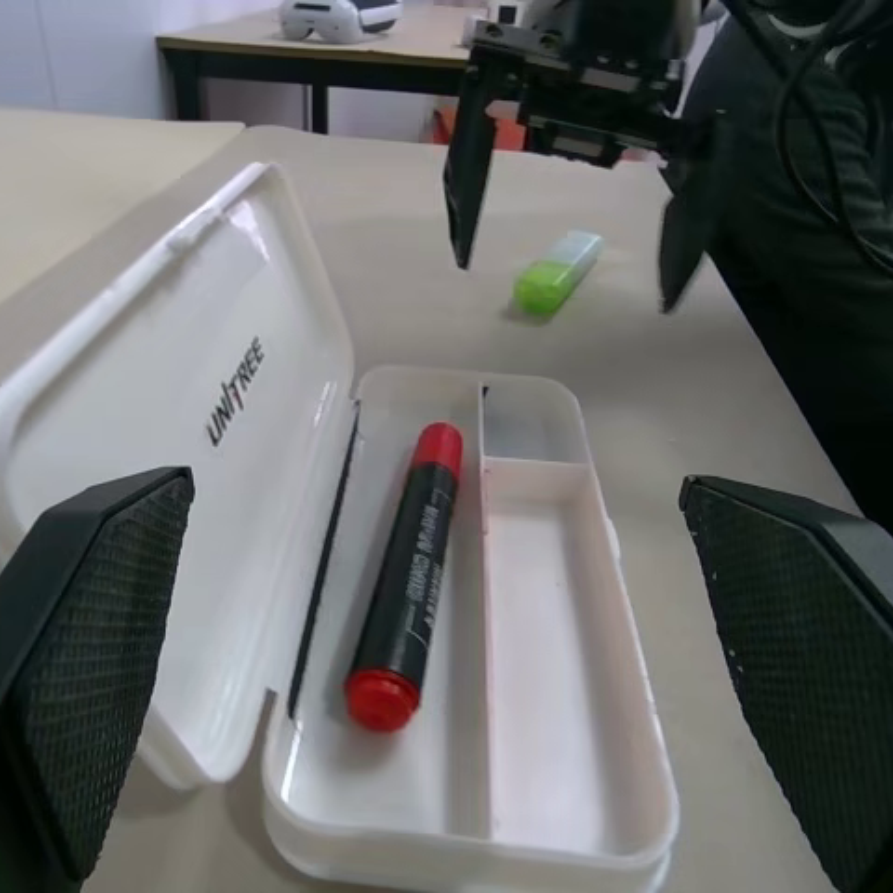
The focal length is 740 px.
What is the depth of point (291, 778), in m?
0.169
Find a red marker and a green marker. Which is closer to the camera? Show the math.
Red marker: at (386, 674), depth ≈ 17.5 cm
Green marker: at (547, 279), depth ≈ 39.7 cm
Comparison: 17.5 < 39.7
Closer: red marker
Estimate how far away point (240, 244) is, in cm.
21.5
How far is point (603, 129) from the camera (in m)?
0.258
